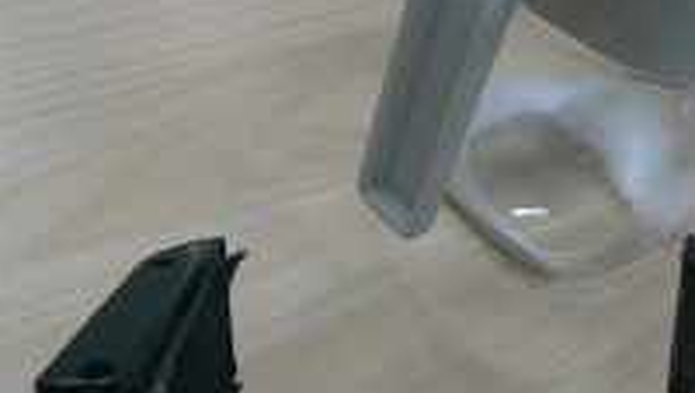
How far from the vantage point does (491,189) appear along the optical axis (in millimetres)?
229

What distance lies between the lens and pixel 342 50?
27.5cm

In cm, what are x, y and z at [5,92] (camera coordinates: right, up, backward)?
(-10.1, 3.1, -23.2)

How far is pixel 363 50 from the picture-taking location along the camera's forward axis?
27.7cm

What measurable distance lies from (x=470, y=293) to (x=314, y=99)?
8.9 centimetres

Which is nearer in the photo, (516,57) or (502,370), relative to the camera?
(502,370)

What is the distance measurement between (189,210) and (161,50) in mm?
77

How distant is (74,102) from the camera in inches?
9.16

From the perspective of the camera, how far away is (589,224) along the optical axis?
0.736 ft

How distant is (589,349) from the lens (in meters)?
0.189

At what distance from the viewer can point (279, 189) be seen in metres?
0.217

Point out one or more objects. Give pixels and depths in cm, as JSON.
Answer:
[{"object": "jar", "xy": [599, 165], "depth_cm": 24.6}]

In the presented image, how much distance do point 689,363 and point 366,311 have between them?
0.103 m

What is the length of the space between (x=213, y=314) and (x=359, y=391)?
88mm

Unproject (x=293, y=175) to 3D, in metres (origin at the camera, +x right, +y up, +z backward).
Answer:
(-0.015, 0.006, -0.222)

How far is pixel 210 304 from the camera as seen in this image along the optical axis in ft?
0.293

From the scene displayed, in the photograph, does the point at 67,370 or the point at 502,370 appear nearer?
the point at 67,370
